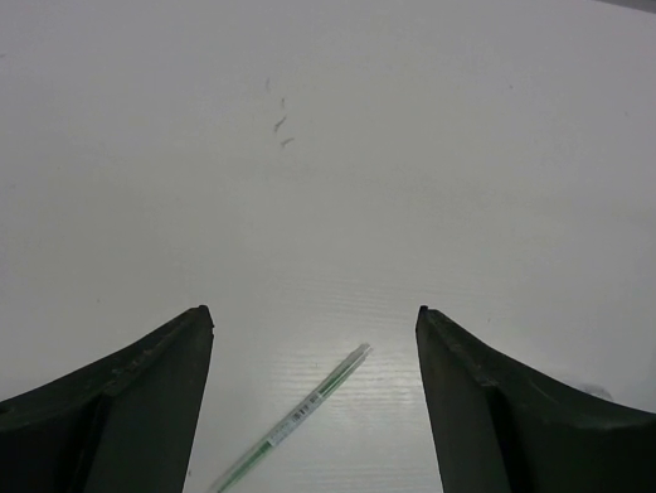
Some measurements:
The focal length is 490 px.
How far is the spot at (384, 9) located from the spot at (69, 421)?
A: 49.2cm B: 88.5cm
A
What's the depth of the spot at (69, 421) in this frame?
A: 4.0cm B: 7.1cm C: 12.6cm D: 2.2cm
B
Which of the two, the spot at (642, 87) or the spot at (390, 168), is further from the camera?
A: the spot at (642, 87) B: the spot at (390, 168)
A
Let me know the depth of the spot at (324, 109).
A: 43.1cm B: 60.7cm C: 120.2cm D: 85.4cm
A
Give me the depth of the spot at (166, 254).
A: 126.8cm B: 236.5cm C: 68.0cm D: 36.4cm
D
Next: depth of the spot at (384, 9) minus depth of the spot at (446, 470).
A: 10.1cm B: 19.3cm C: 36.6cm
C
Can you measure the spot at (446, 470) to the spot at (166, 254)?
A: 29.3cm B: 10.5cm C: 17.5cm D: 6.3cm
A
